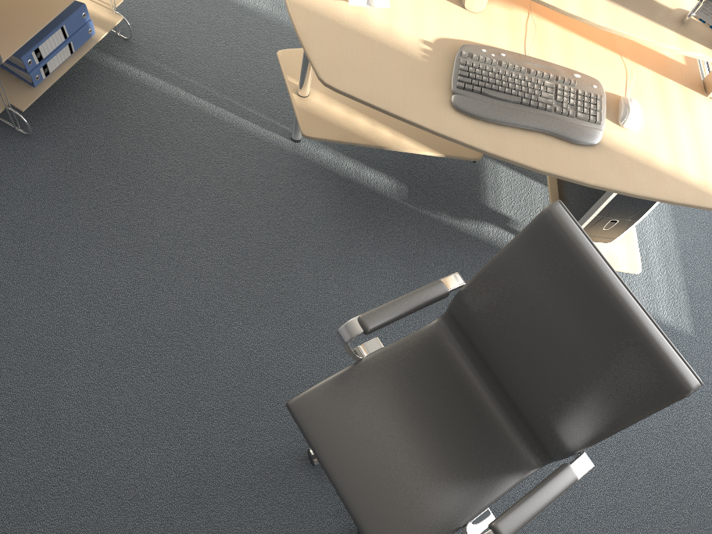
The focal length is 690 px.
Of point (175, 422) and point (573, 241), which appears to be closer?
point (573, 241)

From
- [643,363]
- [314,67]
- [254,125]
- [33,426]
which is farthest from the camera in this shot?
[254,125]

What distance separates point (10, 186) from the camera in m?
2.44

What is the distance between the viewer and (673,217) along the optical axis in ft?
9.48

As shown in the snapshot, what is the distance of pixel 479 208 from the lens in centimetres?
274

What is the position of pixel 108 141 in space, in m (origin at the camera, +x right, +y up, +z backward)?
(-0.92, 0.47, -2.58)

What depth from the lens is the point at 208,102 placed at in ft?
8.97

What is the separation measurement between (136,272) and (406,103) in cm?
110

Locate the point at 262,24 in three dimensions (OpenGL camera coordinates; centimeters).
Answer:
(-39, 103, -295)

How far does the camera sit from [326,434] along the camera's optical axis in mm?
1719

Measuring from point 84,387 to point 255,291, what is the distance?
0.63 metres

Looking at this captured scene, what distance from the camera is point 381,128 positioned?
2.47m

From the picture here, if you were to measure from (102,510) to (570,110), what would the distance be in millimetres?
1813

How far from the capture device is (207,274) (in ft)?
7.96

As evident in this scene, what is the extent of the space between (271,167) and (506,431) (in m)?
1.36

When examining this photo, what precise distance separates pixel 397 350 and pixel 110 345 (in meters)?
0.99

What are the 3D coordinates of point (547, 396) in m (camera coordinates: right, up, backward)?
(0.45, -0.31, -1.64)

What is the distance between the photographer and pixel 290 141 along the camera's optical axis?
8.93 feet

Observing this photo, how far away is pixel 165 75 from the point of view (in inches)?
108

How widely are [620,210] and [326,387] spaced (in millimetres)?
1244

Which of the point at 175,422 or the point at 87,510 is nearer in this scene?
the point at 87,510

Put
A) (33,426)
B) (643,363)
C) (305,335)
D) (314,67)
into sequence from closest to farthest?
(643,363) < (314,67) < (33,426) < (305,335)

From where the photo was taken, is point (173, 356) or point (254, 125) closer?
point (173, 356)
